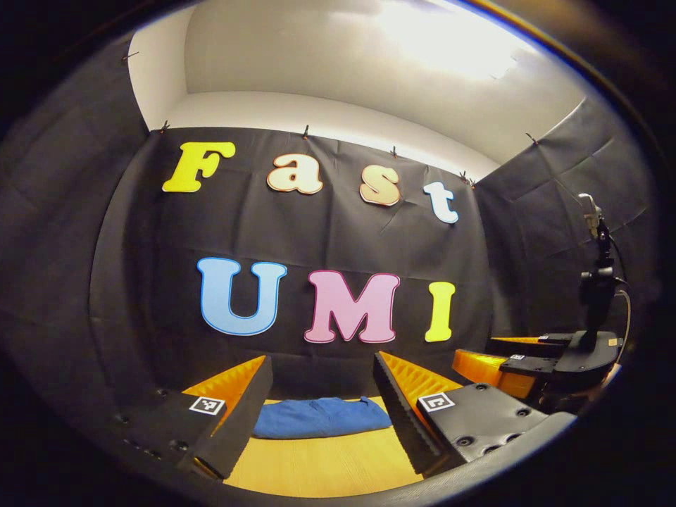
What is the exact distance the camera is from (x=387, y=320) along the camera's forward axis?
75.4 cm

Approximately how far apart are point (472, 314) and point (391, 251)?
508 millimetres

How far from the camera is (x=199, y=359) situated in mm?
592

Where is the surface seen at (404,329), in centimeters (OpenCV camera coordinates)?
(25.2, 31.4, 76.7)

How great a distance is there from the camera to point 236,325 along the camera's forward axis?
25.24 inches

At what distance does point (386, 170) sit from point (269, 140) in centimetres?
50.9

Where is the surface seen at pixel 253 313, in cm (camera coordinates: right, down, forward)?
(-26.8, 22.1, 66.4)

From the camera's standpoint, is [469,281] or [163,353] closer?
[163,353]

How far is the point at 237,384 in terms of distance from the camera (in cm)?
8.4

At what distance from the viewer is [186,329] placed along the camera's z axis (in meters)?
0.598

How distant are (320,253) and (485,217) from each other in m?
0.825

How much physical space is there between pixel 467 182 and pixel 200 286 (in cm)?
128.3

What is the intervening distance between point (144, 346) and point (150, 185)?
73.8 cm

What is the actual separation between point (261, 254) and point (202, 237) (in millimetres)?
224

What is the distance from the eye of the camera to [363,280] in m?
0.763

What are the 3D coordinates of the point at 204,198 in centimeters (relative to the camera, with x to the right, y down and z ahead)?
(-47.4, -22.9, 68.5)

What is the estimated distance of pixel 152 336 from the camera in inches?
21.89

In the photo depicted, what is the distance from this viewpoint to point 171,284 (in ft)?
2.001

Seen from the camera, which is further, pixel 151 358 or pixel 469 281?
pixel 469 281

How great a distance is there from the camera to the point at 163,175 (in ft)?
2.180

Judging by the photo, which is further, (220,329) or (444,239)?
(444,239)
